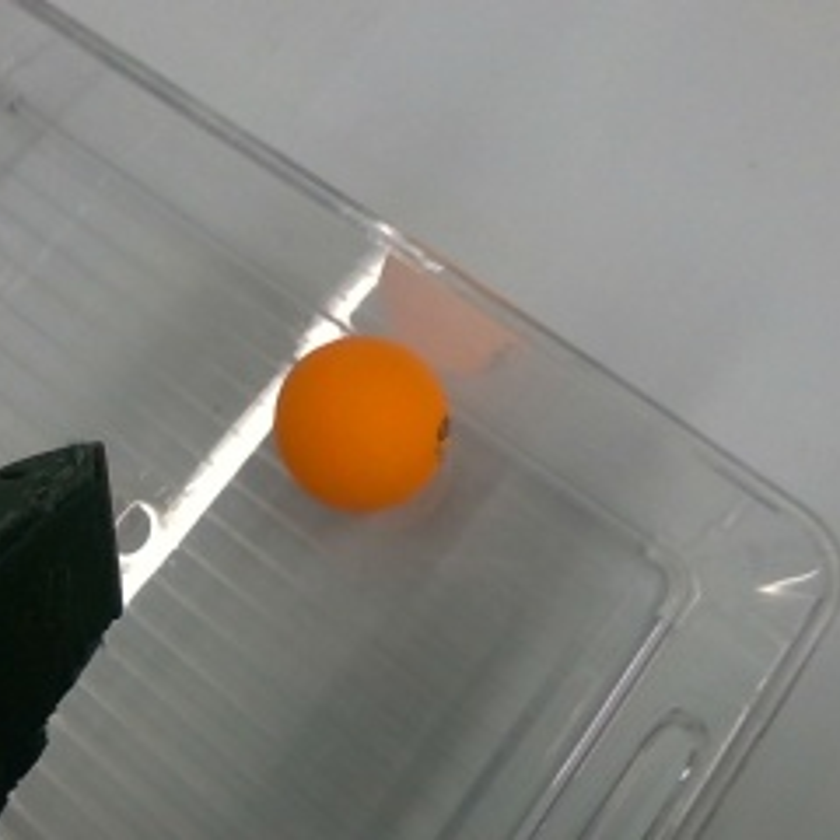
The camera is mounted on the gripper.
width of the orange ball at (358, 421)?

38 mm.

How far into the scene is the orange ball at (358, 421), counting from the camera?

164 mm.

